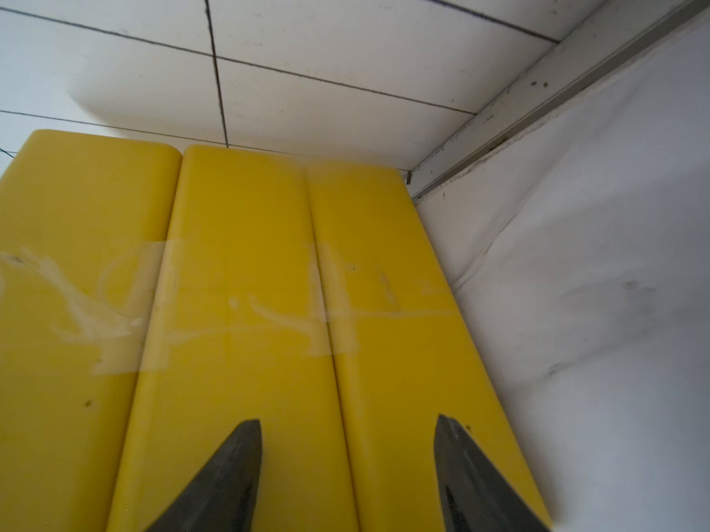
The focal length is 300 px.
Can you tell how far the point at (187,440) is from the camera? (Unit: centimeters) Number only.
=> 9.5
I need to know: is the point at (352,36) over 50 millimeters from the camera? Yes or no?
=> Yes
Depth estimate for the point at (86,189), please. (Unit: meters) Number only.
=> 0.137
